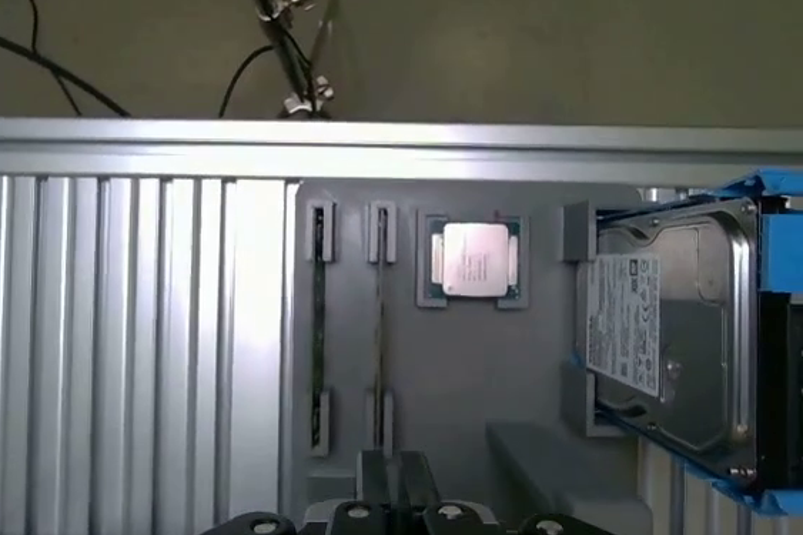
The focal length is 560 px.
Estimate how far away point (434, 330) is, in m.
0.332
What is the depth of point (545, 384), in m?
0.330
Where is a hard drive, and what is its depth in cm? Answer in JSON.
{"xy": [675, 344], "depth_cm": 22.2}
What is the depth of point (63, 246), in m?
0.348
